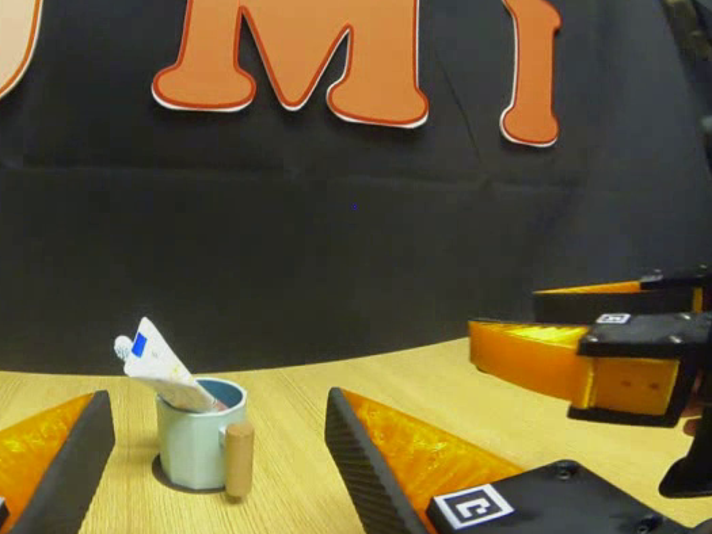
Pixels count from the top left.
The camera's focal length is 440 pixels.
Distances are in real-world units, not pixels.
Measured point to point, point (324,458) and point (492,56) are 67 cm apart.
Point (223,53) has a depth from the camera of 42 cm.
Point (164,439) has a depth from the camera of 33 cm.
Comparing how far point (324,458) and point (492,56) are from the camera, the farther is point (492,56).
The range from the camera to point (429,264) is 68 cm.
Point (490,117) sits 63 cm from the camera.
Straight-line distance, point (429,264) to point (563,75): 47 cm.
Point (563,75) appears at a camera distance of 67 cm.
